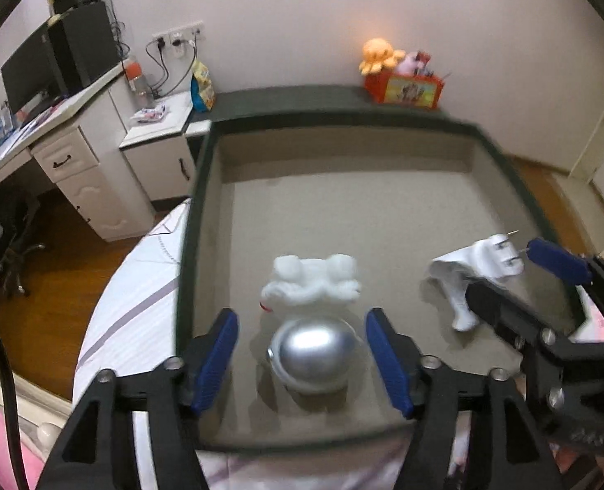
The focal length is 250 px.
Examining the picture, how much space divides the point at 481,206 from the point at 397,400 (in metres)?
0.226

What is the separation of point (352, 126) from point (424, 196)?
92 millimetres

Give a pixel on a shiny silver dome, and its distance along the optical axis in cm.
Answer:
(311, 359), 10.5 cm

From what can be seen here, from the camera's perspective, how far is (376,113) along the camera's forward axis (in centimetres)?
20.0

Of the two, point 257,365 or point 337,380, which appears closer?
point 337,380

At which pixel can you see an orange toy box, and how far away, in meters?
(404,88), 0.857 meters

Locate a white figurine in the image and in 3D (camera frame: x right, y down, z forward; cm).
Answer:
(313,281), at (0.6, 1.7, 11.8)

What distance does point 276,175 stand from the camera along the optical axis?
8.72 inches

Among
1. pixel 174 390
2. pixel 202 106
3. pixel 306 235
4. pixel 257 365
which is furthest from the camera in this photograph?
pixel 202 106

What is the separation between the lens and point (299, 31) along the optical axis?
79.0 cm

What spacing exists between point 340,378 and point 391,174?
0.190m

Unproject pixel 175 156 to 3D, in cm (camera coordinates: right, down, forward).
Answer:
(-48.4, -34.3, 84.6)

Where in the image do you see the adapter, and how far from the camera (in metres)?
[490,261], 0.116 metres

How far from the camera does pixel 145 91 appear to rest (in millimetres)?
812

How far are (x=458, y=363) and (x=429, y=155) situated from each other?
19.9 cm

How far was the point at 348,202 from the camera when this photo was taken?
8.13 inches

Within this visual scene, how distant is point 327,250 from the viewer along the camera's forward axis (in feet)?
0.594

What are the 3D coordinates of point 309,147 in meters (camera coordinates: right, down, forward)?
(0.007, -0.088, 0.215)

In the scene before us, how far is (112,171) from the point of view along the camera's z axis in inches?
28.53

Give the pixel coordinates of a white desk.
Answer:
[79, 158]

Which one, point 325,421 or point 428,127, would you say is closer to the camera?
point 325,421

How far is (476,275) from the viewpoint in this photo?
0.407ft
